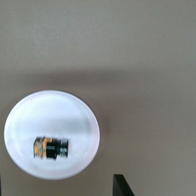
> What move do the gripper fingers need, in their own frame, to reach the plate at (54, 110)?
19 millimetres left, 31 millimetres up, 216 millimetres forward
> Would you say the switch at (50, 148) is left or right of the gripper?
Left
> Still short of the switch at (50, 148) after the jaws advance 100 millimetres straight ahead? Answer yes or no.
Yes
